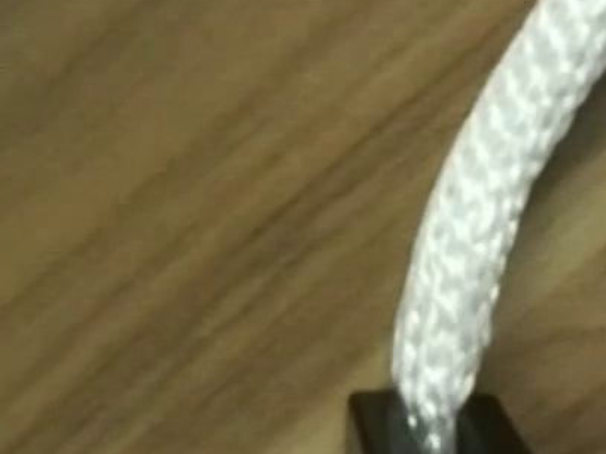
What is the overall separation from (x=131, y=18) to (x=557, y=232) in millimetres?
74

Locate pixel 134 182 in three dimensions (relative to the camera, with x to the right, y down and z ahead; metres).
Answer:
(-0.026, -0.007, 0.168)

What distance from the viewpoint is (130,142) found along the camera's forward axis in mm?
167

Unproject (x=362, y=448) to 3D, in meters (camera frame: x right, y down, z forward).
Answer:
(0.008, 0.031, 0.150)

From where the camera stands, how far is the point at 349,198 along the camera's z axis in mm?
172

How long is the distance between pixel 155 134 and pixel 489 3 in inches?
2.15

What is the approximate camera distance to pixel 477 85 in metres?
0.17

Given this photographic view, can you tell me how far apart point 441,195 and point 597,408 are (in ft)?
0.15

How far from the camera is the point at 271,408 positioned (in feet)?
0.57

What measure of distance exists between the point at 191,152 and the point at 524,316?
0.195 feet

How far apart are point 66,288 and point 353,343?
0.152 feet

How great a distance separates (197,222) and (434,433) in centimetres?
4.8

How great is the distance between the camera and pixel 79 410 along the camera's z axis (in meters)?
0.17

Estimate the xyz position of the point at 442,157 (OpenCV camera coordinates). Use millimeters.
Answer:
(22, -11, 173)

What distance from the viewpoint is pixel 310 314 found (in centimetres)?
17.3

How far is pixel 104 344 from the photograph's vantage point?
170 mm

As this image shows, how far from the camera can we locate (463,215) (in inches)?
6.46

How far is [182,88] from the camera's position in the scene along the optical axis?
168mm
